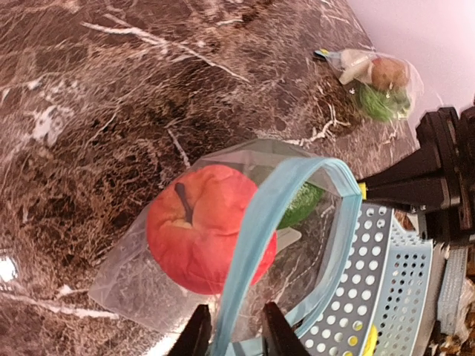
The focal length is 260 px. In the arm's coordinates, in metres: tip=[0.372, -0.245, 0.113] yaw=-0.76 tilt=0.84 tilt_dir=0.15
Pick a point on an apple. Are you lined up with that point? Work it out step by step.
Apple: at (195, 216)
Going straight down, the gripper lands at: (160, 277)
Error right in the picture ≈ -0.007 m (measured parallel to the ground, though from here the point appears right of the landing spot)
Error up in the picture ≈ 0.040 m
Picture right, in the arm's axes = (cos(yaw), sin(yaw)) = (cos(-0.76), sin(-0.76)) = (0.725, -0.689)
Picture up, in the arm's axes = (-sin(yaw), cos(yaw)) = (0.689, 0.725)
Move = error right * picture right + error up * picture up = -0.007 * (0.725, -0.689) + 0.040 * (0.689, 0.725) = (0.022, 0.034) m
Goal = tip + move = (0.372, -0.245) + (0.022, 0.034) = (0.394, -0.211) m
Distance to move = sqrt(0.022^2 + 0.034^2) = 0.040 m
Lined up (within 0.02 m)? 0.040 >= 0.02, so no
